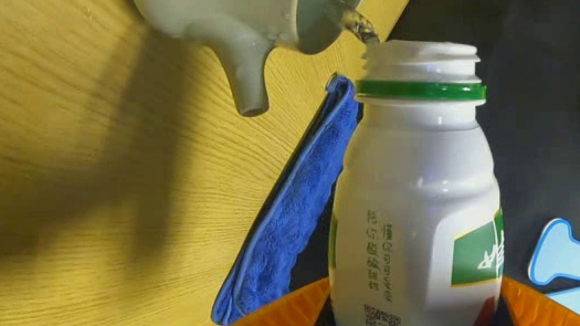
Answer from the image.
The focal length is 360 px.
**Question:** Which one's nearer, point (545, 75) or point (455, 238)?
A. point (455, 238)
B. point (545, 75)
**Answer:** A. point (455, 238)

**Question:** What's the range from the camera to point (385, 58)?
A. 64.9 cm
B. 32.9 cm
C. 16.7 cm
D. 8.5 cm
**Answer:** D. 8.5 cm

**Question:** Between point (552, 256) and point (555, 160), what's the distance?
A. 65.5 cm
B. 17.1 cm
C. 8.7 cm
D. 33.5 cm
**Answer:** B. 17.1 cm

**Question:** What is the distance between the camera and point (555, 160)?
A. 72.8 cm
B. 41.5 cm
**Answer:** B. 41.5 cm

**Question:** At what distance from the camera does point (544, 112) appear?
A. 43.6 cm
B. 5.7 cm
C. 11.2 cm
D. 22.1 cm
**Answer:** A. 43.6 cm

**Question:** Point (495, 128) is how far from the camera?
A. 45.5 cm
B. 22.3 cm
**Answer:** A. 45.5 cm

